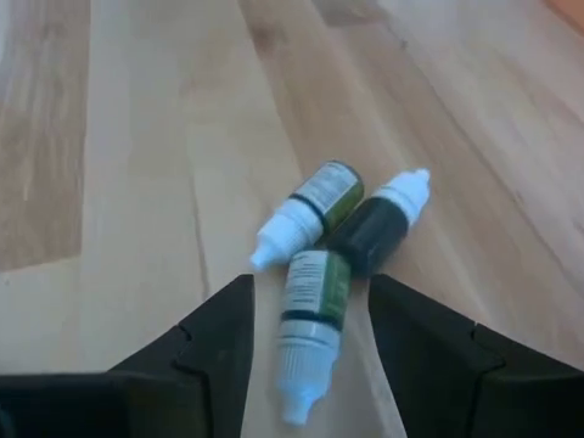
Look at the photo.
In terms of distance to the camera, between the point at [43, 232] and the point at [287, 291] the larger belongs to the point at [43, 232].
The point at [194, 304] lies at roughly 13.0 cm from the camera.
The straight-line distance between the point at [394, 386] and the point at [43, 232] is 13.3 cm.
